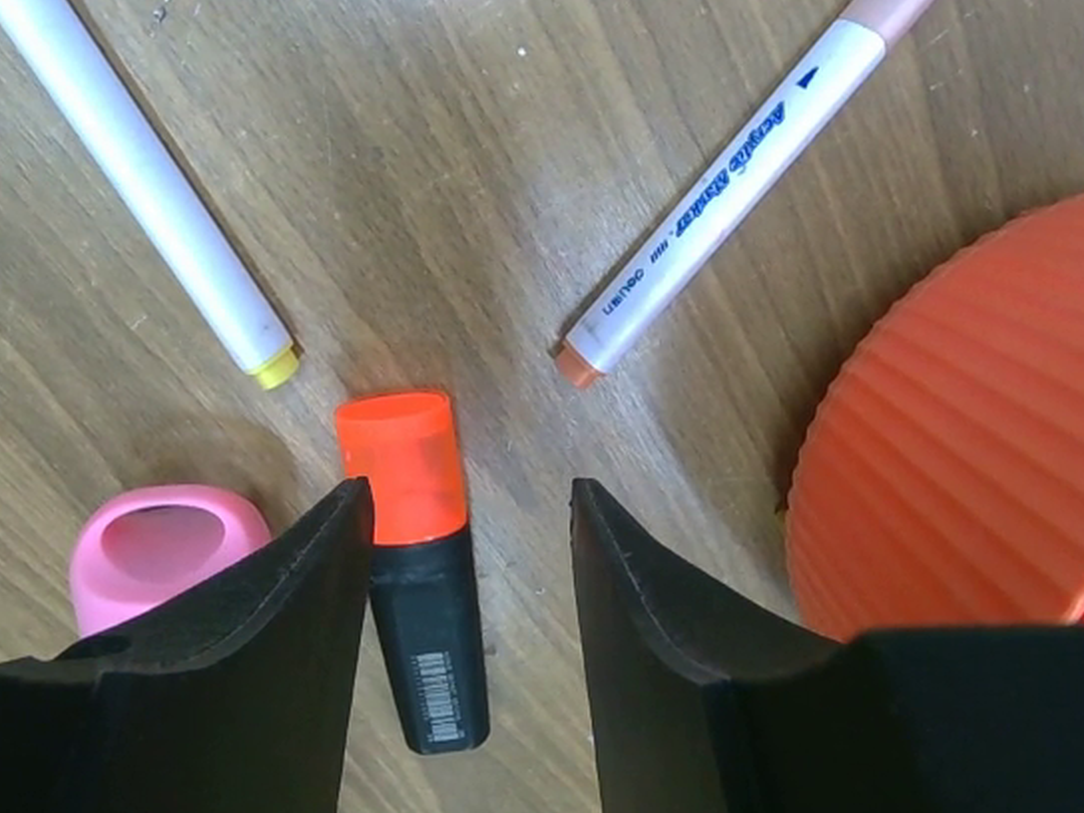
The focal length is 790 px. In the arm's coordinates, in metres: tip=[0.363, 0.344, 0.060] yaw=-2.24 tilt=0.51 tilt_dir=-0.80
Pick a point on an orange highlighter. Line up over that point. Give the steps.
Orange highlighter: at (419, 578)
Where the gripper would land: (463, 426)
Error right in the image ≈ -0.012 m
Error up in the image ≈ -0.036 m
Image right, in the arm's axes = (cos(yaw), sin(yaw)) = (cos(-2.24), sin(-2.24)) = (-0.620, -0.784)
Image up, in the arm's axes = (-sin(yaw), cos(yaw)) = (0.784, -0.620)
Move = error right · image right + error up · image up = -0.012 · (-0.620, -0.784) + (-0.036) · (0.784, -0.620) = (-0.021, 0.032) m
Target = tip + move = (0.363, 0.344) + (-0.021, 0.032) = (0.342, 0.376) m
Distance to move = √((-0.021)² + 0.032²) = 0.038 m
Lined up before moving (within 0.02 m)? 0.038 ≥ 0.02, so no
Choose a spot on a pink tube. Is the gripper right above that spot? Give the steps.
Pink tube: at (160, 548)
Where the gripper would land: (463, 426)
Error right in the image ≈ -0.065 m
Error up in the image ≈ -0.018 m
Image right, in the arm's axes = (cos(yaw), sin(yaw)) = (cos(-2.24), sin(-2.24)) = (-0.620, -0.784)
Image up, in the arm's axes = (-sin(yaw), cos(yaw)) = (0.784, -0.620)
Move = error right · image right + error up · image up = -0.065 · (-0.620, -0.784) + (-0.018) · (0.784, -0.620) = (0.026, 0.062) m
Target = tip + move = (0.363, 0.344) + (0.026, 0.062) = (0.389, 0.406) m
Distance to move = √(0.026² + 0.062²) = 0.067 m
Lined up (within 0.02 m)? 0.067 ≥ 0.02, so no
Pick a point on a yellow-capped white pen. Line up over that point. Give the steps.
Yellow-capped white pen: at (120, 132)
Where the gripper would land: (463, 426)
Error right in the image ≈ -0.066 m
Error up in the image ≈ 0.065 m
Image right, in the arm's axes = (cos(yaw), sin(yaw)) = (cos(-2.24), sin(-2.24)) = (-0.620, -0.784)
Image up, in the arm's axes = (-sin(yaw), cos(yaw)) = (0.784, -0.620)
Move = error right · image right + error up · image up = -0.066 · (-0.620, -0.784) + 0.065 · (0.784, -0.620) = (0.092, 0.011) m
Target = tip + move = (0.363, 0.344) + (0.092, 0.011) = (0.455, 0.355) m
Distance to move = √(0.092² + 0.011²) = 0.093 m
Lined up before moving (within 0.02 m)? 0.093 ≥ 0.02, so no
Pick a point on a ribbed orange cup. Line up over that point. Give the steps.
Ribbed orange cup: at (975, 429)
Where the gripper would land: (463, 426)
Error right in the image ≈ 0.084 m
Error up in the image ≈ 0.018 m
Image right, in the arm's axes = (cos(yaw), sin(yaw)) = (cos(-2.24), sin(-2.24)) = (-0.620, -0.784)
Image up, in the arm's axes = (-sin(yaw), cos(yaw)) = (0.784, -0.620)
Move = error right · image right + error up · image up = 0.084 · (-0.620, -0.784) + 0.018 · (0.784, -0.620) = (-0.038, -0.077) m
Target = tip + move = (0.363, 0.344) + (-0.038, -0.077) = (0.325, 0.267) m
Distance to move = √((-0.038)² + (-0.077)²) = 0.086 m
Lined up before moving (within 0.02 m)? 0.086 ≥ 0.02, so no
